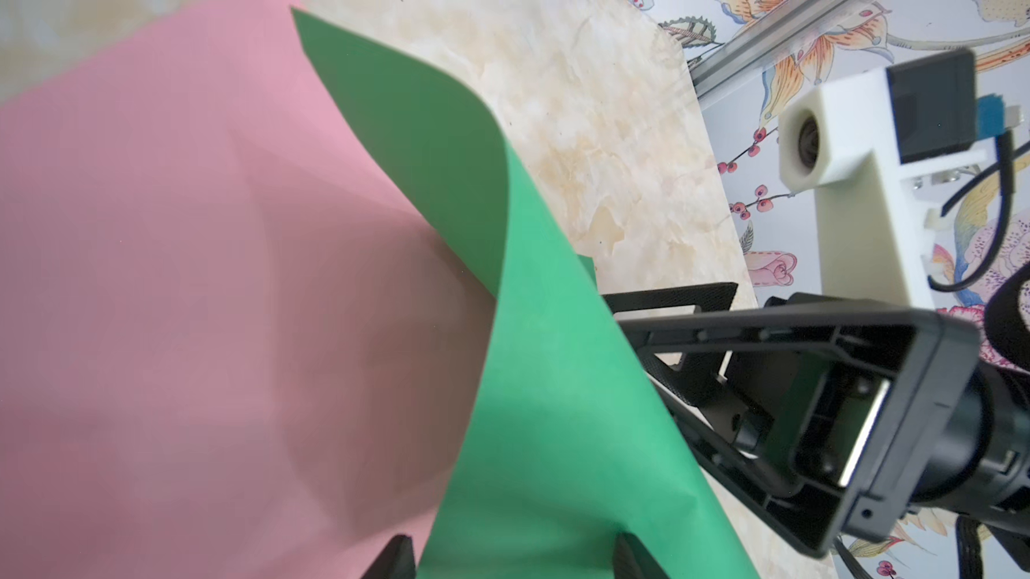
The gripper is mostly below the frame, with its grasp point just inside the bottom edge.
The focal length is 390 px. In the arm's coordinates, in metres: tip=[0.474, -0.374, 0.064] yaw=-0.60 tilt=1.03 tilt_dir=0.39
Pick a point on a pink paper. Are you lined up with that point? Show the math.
Pink paper: pixel (231, 323)
Going straight down, the gripper lands at: (417, 536)
Gap right in the picture: about -0.062 m
Gap up in the picture: about 0.056 m
Picture right, in the arm's axes = (cos(yaw), sin(yaw)) = (cos(-0.60), sin(-0.60)) = (0.825, -0.565)
Picture up, in the arm's axes = (-sin(yaw), cos(yaw)) = (0.565, 0.825)
Move = gap right * picture right + gap up * picture up = -0.062 * (0.825, -0.565) + 0.056 * (0.565, 0.825) = (-0.020, 0.081) m
Target = tip + move = (0.474, -0.374) + (-0.020, 0.081) = (0.454, -0.293) m
Length of the move = sqrt((-0.020)^2 + 0.081^2) = 0.083 m
Lined up (within 0.02 m)? 0.083 >= 0.02, so no
